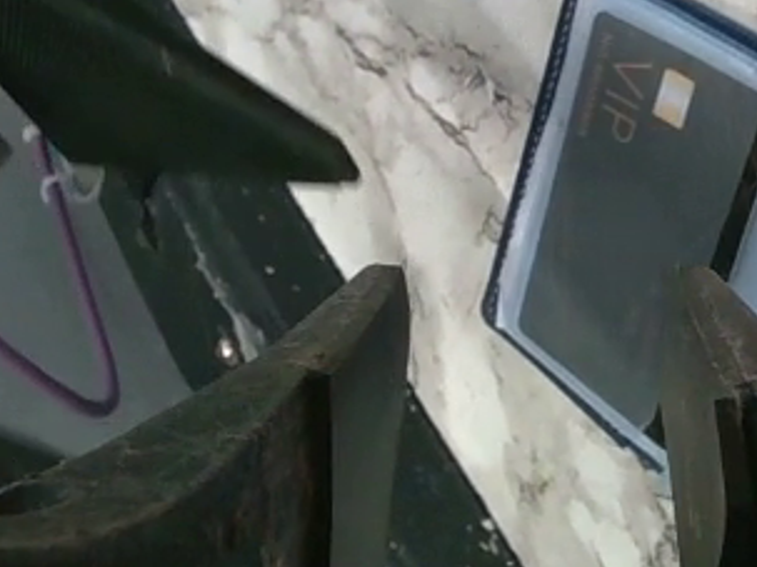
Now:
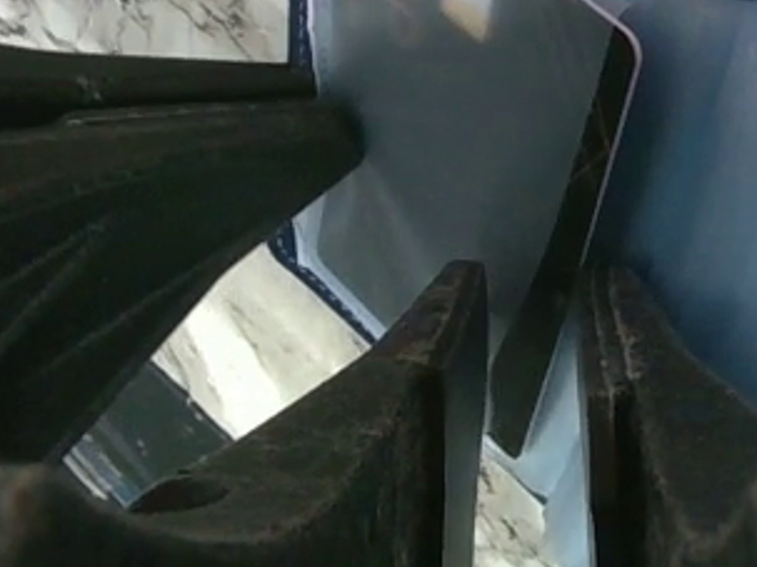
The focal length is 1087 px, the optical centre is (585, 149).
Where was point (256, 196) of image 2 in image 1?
moved
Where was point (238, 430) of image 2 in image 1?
[449, 432]
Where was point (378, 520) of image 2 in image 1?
on the gripper
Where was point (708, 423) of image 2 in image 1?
on the gripper
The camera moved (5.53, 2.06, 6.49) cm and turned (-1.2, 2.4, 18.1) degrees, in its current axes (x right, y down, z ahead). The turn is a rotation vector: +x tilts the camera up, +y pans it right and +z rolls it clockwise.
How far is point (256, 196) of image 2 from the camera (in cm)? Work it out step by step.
In image 1: it moved, so can't triangulate
Depth ≈ 15.9 cm
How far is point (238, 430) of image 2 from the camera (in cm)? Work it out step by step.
In image 1: (449, 432)
Lens distortion: small
Corrected for the turn = (449, 432) rotated by (1.2, -2.4, -18.1) degrees = (495, 445)
Disparity in x = 495 - 238 = 257 px
Pixels from centre = 495 - 585 = -90 px
Depth = (focal length · move right - pixels from centre · move ahead) / disparity = (1087 · 5.53 - (-90) · 6.49) / 257 = (6011.11 - (-584.1)) / 257 = 6595.21 / 257 = 25.7 cm
